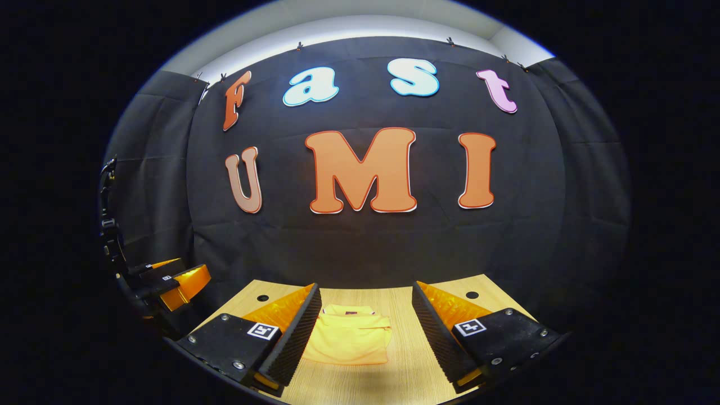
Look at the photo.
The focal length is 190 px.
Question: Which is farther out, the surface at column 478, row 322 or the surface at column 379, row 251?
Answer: the surface at column 379, row 251

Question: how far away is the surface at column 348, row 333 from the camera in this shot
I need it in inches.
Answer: around 14.9 inches

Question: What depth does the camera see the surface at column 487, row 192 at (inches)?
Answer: around 20.2 inches

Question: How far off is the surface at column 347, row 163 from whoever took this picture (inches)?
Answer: around 21.1 inches

